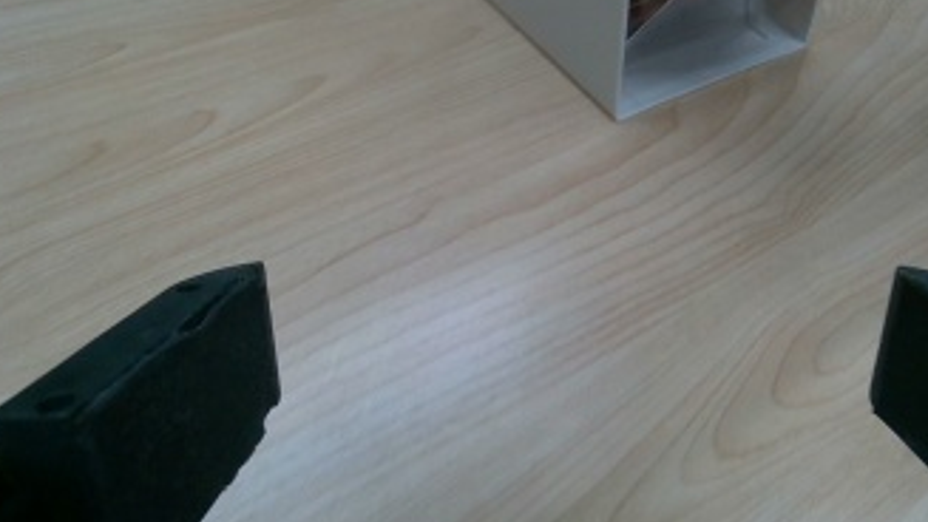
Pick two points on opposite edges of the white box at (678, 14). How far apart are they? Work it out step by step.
Physical size ≈ 16.6 cm
Edges: (503, 14), (813, 14)
Size in the image = 813 - 503 = 310 px
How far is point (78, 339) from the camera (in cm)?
19.2
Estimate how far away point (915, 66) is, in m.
0.339
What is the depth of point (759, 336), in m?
0.220
